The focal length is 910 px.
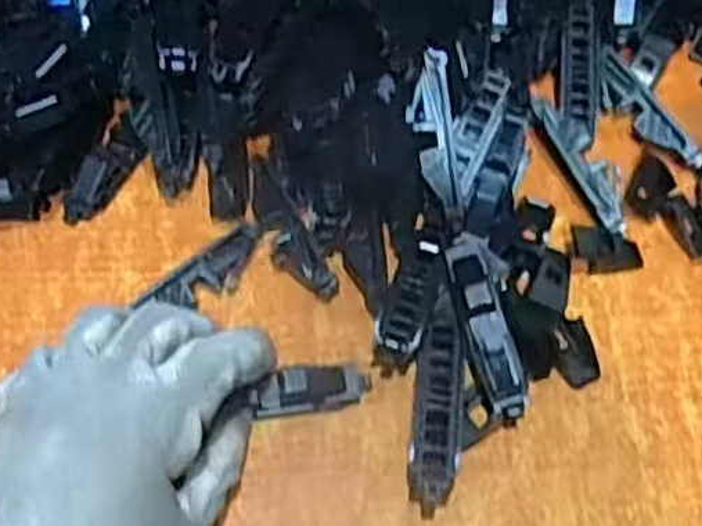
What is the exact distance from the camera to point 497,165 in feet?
1.42

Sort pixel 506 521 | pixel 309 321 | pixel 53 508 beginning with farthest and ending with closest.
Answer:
pixel 309 321 > pixel 506 521 > pixel 53 508

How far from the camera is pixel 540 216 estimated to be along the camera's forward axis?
0.44 meters

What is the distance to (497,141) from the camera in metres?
0.44

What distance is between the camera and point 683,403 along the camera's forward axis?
39.8 cm

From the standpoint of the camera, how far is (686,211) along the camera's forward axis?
1.468ft

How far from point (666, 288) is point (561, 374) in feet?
0.24

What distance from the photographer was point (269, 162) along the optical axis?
1.408 ft

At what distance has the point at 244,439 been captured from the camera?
0.37 metres

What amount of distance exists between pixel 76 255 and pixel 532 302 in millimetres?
208

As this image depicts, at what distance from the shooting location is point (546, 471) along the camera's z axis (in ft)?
1.24

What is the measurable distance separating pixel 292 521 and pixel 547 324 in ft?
0.46

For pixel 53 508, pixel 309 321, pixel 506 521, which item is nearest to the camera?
pixel 53 508

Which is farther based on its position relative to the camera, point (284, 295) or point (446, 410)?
point (284, 295)

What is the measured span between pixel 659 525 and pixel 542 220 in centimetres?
14.7

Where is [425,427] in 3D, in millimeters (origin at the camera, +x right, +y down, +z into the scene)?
(30, 65, 362)

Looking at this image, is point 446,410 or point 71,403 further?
point 446,410

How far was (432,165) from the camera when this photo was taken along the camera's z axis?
419 mm

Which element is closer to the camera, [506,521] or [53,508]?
[53,508]

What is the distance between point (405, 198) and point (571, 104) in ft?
0.37

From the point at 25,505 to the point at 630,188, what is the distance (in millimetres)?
314

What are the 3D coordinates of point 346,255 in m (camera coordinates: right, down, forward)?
(-0.002, -0.003, 0.417)

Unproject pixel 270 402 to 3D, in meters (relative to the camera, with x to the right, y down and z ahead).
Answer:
(-0.033, 0.058, 0.378)
